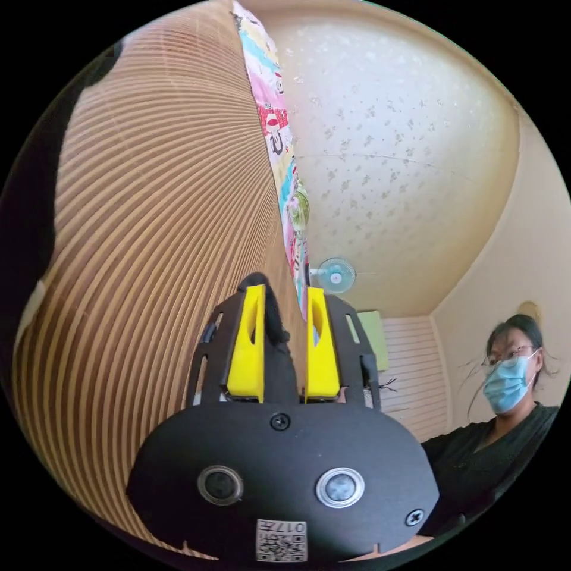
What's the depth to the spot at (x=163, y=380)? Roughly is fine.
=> ~10 centimeters.
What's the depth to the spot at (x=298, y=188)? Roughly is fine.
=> ~108 centimeters.
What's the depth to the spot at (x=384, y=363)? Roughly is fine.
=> ~221 centimeters.
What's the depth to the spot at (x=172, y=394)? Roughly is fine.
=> ~10 centimeters.
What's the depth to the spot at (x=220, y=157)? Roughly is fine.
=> ~17 centimeters.
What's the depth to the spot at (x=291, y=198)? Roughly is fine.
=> ~92 centimeters.
